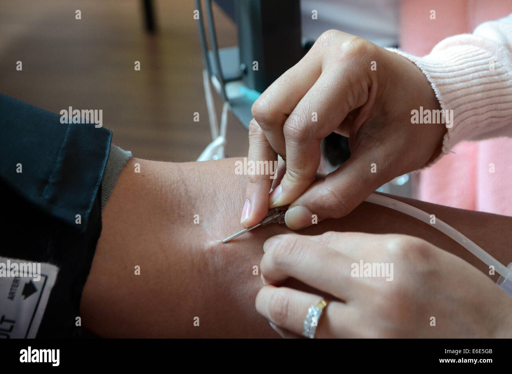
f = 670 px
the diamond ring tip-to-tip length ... 1.9 centimeters
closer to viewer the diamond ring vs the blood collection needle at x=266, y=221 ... The diamond ring
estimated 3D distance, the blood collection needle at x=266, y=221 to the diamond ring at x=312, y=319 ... 7.7 centimeters
